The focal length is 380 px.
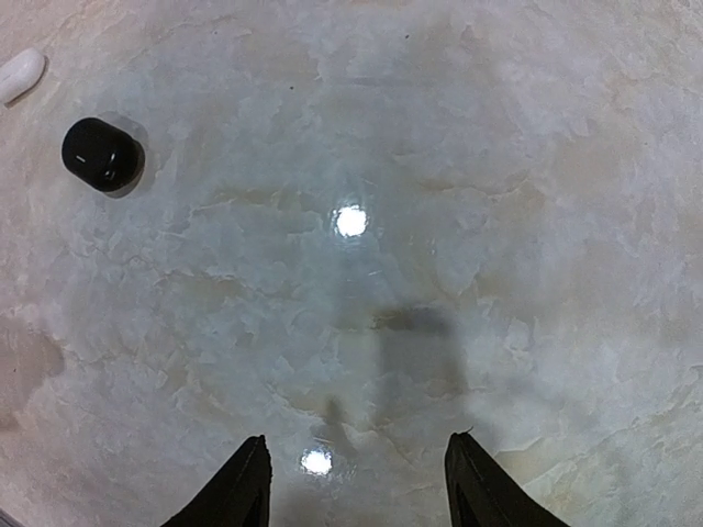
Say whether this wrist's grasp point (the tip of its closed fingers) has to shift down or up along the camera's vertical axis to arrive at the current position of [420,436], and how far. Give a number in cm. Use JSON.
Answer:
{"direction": "down", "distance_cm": 4.1}

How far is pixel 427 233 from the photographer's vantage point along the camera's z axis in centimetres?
18.9

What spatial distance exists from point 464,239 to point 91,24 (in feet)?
1.103

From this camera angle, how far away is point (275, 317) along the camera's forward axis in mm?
193

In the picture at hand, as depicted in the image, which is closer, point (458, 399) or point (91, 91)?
point (458, 399)

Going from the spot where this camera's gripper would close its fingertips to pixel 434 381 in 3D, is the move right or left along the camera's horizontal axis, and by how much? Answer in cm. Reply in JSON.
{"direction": "right", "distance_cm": 4.1}

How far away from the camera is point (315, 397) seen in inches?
7.44

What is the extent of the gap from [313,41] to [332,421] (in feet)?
0.720

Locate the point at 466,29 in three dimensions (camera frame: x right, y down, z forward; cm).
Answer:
(7.0, -14.4, 19.4)

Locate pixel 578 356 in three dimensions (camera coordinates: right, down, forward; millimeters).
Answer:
(126, 53, 180)

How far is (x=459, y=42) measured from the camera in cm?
19.3

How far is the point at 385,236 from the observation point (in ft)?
0.626

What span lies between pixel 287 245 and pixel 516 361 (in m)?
0.137

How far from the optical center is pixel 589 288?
181 millimetres

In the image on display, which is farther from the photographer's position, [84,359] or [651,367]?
[84,359]

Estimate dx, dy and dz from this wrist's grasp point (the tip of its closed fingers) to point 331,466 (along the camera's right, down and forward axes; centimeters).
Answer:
(-1.3, 6.0, 9.3)

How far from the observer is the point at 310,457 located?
0.187 metres

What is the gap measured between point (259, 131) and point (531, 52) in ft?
0.569

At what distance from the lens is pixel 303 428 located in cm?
18.9

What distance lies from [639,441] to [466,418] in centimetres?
12.9

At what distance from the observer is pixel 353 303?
0.624ft

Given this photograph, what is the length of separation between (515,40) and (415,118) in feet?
0.298

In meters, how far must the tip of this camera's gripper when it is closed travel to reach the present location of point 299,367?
0.102

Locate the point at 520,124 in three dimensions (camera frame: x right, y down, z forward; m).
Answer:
(0.095, -0.078, 0.189)
